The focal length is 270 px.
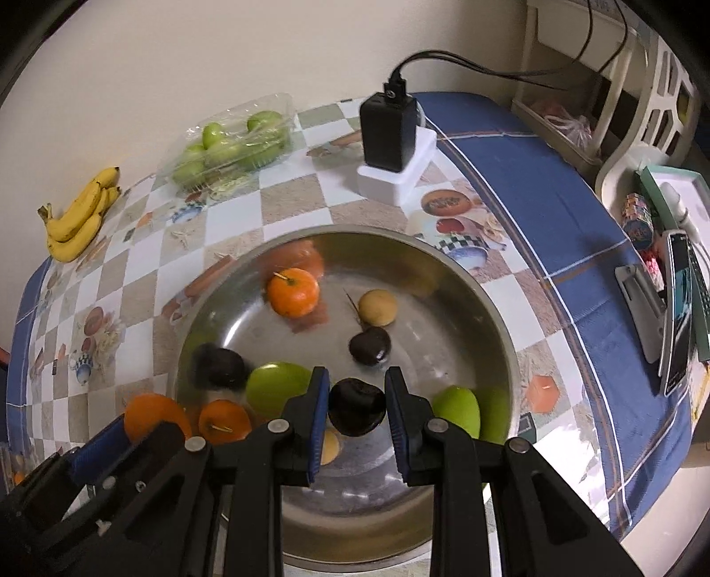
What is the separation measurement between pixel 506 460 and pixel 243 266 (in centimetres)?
20.1

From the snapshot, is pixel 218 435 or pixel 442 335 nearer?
pixel 218 435

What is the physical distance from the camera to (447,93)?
14.67 inches

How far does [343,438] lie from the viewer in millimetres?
167

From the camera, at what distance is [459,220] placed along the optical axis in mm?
234

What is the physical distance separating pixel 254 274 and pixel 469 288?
0.16 metres

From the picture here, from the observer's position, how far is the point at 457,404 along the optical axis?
0.475ft

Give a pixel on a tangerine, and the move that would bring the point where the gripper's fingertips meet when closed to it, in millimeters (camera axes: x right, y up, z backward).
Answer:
[293, 290], offset (-43, 47, -58)

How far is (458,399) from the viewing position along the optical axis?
147 mm

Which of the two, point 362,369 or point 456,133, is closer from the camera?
point 362,369

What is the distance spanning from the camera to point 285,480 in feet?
0.22

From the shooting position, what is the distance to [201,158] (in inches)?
9.88

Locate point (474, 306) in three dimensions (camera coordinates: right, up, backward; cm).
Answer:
(8.1, -0.1, -16.9)

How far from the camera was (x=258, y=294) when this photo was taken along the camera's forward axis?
209 millimetres

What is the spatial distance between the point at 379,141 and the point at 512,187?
16.7 cm

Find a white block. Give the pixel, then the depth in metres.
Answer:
(390,184), 0.228 metres

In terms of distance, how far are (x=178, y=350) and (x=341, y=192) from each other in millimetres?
212

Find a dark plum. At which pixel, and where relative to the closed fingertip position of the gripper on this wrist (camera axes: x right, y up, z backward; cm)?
[356, 406], offset (0.0, -0.9, 1.2)

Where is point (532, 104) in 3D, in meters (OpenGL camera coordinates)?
(0.358, 0.404, -0.342)

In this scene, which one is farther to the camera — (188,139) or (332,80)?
(332,80)
